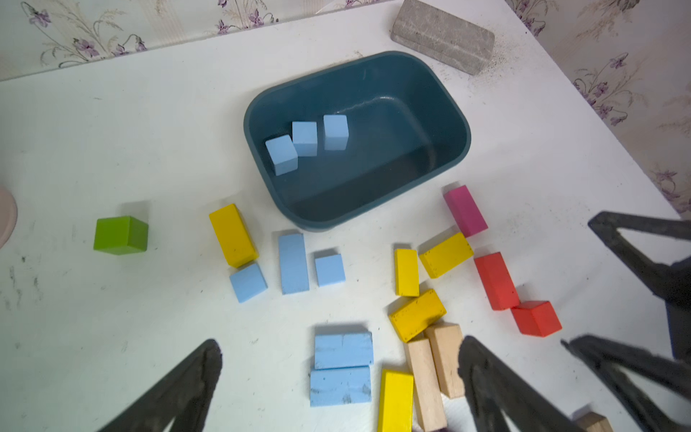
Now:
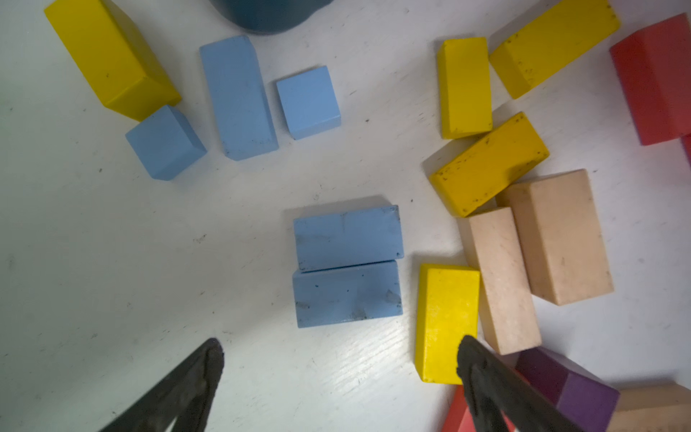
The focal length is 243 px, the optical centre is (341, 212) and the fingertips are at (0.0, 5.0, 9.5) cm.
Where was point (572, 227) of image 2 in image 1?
[454, 354]
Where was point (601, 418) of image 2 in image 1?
out of view
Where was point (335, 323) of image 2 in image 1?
[332, 405]
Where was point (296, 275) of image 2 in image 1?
[312, 371]
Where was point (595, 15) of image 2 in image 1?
[463, 247]
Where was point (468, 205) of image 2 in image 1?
[407, 336]
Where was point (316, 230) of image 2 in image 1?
[328, 344]
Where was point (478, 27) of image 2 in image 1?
[413, 240]
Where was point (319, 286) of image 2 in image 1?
[325, 379]
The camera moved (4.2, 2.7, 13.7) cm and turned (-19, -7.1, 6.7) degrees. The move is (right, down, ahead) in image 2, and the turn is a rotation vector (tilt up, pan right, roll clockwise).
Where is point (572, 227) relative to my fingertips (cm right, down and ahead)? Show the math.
In image 1: (454, 354)
Lens distortion: small
Without the rotation = (454, 354) rotated by (19, 7.1, -6.7) degrees = (488, 252)
Disparity in x = 488 − 572 = -84 px
Pixels from centre = 488 − 341 = 147 px
Depth = (focal length × move right − pixels from centre × move ahead) ÷ disparity = (243 × 4.2 − 147 × 13.7) ÷ (-84) = (1020.6 − 2013.9) ÷ (-84) = -993.3 ÷ (-84) = 11.8 cm
Right of the camera = (x − centre x) × depth ÷ focal length = (572 − 341) × 11.8 ÷ 243 = 11.2 cm
Down from the camera = (y − centre y) × depth ÷ focal length = (227 − 212) × 11.8 ÷ 243 = 0.7 cm
Offset = (right, down, depth) − fingertips = (11.2, 0.7, 11.8) − (0.0, 5.0, 9.5) = (11.2, -4.3, 2.3) cm
Would the fingertips close on that exact spot? no
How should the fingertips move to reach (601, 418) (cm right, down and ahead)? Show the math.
In image 1: out of view, so can't triangulate
Depth by eye ≈ 12.0 cm
Right of the camera ≈ 12.9 cm
Down from the camera ≈ 9.6 cm
Offset = (right, down, depth) − fingertips = (12.9, 9.6, 12.0) − (0.0, 5.0, 9.5) = (12.9, 4.6, 2.5) cm
Would the fingertips close on that exact spot? no
